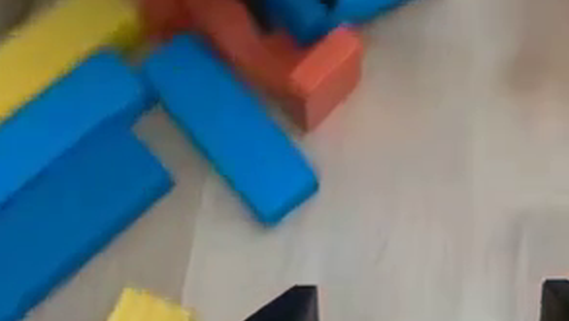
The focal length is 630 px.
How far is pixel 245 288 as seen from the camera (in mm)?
216

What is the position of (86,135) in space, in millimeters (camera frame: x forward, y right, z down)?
(227, -67, -8)

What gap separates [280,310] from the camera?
93 millimetres

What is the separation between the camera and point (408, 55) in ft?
0.804

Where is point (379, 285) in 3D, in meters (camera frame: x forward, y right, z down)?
(0.213, 0.033, 0.043)

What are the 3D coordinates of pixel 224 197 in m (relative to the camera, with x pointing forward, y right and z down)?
(0.229, -0.021, 0.013)

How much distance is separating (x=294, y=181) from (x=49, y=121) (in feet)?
0.286

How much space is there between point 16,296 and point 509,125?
0.589ft

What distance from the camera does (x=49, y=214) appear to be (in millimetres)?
218

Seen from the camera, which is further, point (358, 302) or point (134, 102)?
point (134, 102)

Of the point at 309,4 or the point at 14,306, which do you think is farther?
the point at 309,4

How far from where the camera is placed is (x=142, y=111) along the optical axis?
0.237 meters

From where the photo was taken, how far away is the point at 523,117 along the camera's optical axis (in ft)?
0.760

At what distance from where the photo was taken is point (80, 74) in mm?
235

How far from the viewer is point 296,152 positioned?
218mm

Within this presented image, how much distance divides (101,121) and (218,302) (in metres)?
0.074

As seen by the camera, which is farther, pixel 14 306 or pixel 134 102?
pixel 134 102

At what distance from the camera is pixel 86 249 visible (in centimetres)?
21.4

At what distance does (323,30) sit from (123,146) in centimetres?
8.1

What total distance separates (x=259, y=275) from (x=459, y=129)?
0.299 feet

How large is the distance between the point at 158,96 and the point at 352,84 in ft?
0.230
